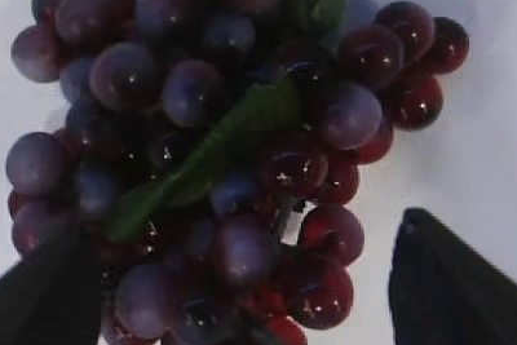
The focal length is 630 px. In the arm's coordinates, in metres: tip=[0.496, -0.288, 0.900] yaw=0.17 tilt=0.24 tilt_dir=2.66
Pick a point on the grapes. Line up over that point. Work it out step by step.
Grapes: pixel (221, 146)
Spot straight below the gripper: (270, 153)
Gap right in the picture ≈ -0.012 m
Gap up in the picture ≈ 0.002 m
Picture right, in the arm's axes = (cos(yaw), sin(yaw)) = (cos(0.17), sin(0.17)) = (0.986, 0.169)
Picture up, in the arm's axes = (-sin(yaw), cos(yaw)) = (-0.169, 0.986)
Move = gap right × picture right + gap up × picture up = -0.012 × (0.986, 0.169) + 0.002 × (-0.169, 0.986) = (-0.012, 0.000) m
Target = tip + move = (0.496, -0.288) + (-0.012, 0.000) = (0.484, -0.288) m
Distance to move = √((-0.012)² + 0.000²) = 0.012 m
Lined up before moving (within 0.02 m)? 0.012 < 0.02, so yes
